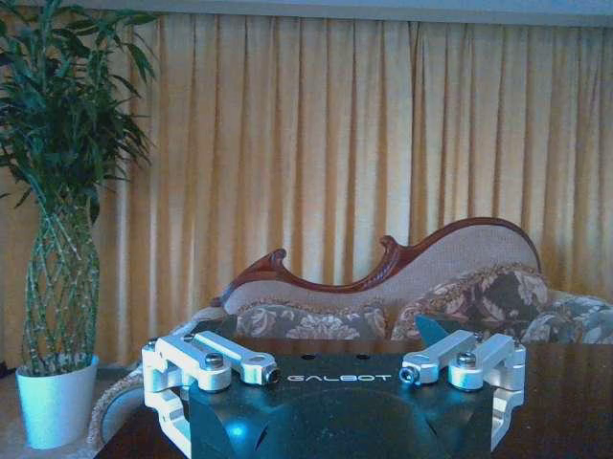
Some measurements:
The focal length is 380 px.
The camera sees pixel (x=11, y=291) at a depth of 2410 mm.
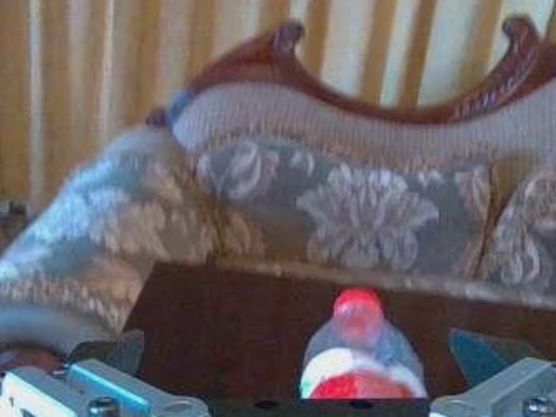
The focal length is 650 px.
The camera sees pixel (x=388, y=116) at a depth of 1667 mm.
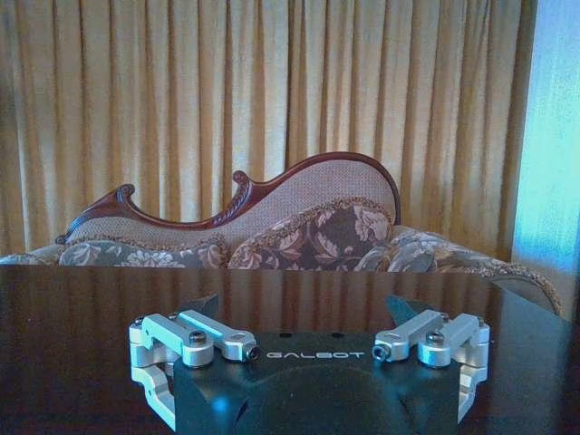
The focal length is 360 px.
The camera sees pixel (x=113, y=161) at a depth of 2255 mm.
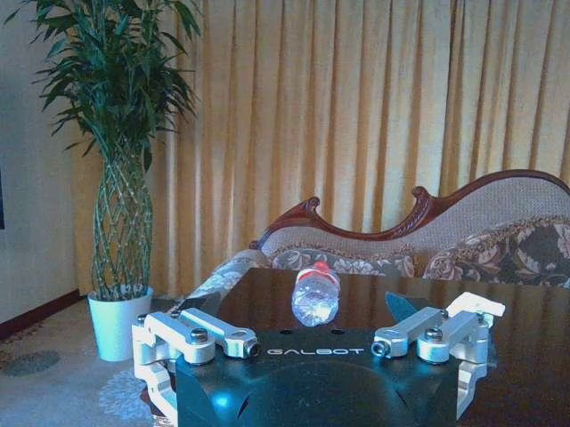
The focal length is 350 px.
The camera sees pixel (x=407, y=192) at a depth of 2356 mm.
